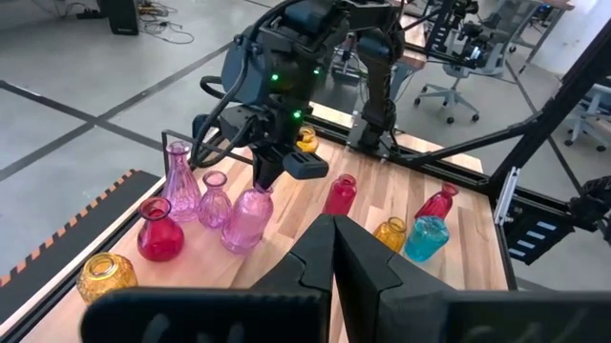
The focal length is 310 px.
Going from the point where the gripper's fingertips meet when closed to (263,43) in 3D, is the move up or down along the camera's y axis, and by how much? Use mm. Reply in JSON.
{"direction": "up", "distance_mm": 151}

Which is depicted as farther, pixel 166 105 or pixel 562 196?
pixel 562 196

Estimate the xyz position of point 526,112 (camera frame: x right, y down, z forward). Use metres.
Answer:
(2.683, -0.749, 3.748)

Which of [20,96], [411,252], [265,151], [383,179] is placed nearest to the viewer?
[265,151]

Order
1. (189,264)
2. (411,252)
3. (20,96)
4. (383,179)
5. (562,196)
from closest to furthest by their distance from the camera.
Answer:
(189,264) → (411,252) → (383,179) → (20,96) → (562,196)

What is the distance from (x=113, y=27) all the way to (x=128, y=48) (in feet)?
1.285

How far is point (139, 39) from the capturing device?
3064 mm

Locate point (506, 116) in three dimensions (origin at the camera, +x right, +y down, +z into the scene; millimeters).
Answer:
(2308, -665, 3553)

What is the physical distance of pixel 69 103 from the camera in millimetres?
2120

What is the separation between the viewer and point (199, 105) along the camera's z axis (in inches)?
96.07

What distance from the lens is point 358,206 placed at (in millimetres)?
727

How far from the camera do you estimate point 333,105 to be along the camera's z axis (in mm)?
2714

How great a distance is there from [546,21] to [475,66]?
176.64 inches

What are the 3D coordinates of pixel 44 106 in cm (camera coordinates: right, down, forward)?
(-175.7, -45.3, 204.3)

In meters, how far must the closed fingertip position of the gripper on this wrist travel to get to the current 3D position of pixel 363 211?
0.626

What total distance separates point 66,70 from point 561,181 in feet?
14.088

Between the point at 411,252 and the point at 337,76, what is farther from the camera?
the point at 337,76

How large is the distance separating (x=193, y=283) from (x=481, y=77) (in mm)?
4970

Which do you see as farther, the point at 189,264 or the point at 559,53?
the point at 559,53

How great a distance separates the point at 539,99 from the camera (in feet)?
13.285

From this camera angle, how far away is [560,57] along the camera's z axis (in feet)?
15.485

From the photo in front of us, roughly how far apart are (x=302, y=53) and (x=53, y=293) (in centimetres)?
48.5

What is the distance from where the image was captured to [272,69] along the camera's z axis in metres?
0.321

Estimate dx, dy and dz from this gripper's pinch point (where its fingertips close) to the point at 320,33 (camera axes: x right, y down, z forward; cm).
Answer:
(0.4, -17.7, 23.7)

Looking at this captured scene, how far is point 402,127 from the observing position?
2886 mm

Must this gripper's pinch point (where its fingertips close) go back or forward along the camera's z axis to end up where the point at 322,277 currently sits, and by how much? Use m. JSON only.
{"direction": "back", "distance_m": 0.047}

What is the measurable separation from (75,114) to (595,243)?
12.256ft
